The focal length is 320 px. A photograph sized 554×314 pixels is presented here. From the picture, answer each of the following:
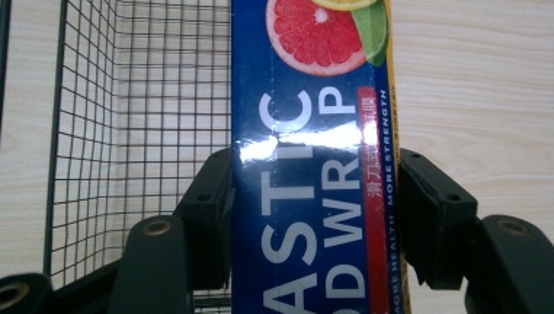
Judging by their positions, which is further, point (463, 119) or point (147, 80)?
point (463, 119)

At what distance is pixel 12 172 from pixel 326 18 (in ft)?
0.86

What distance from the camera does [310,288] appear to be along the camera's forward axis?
0.07 metres

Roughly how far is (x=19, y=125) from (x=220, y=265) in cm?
24.8

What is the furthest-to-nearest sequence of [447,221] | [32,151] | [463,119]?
1. [463,119]
2. [32,151]
3. [447,221]

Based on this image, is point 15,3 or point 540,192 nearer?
point 15,3

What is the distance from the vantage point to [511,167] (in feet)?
0.94

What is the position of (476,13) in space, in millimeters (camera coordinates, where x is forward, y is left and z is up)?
(292, -190, 137)

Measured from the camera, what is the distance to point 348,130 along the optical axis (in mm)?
80

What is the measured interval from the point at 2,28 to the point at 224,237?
0.14 metres

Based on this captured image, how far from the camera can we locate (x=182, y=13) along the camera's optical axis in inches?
10.05

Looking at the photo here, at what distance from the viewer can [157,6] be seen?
253 mm

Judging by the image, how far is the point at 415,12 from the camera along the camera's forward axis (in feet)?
0.93

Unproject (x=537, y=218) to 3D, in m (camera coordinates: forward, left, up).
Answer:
(0.286, -0.240, -0.057)

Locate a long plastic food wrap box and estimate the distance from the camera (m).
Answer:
[311,166], 0.079 m

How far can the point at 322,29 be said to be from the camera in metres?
0.08

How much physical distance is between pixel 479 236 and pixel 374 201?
23 millimetres

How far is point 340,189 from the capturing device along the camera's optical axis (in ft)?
0.25
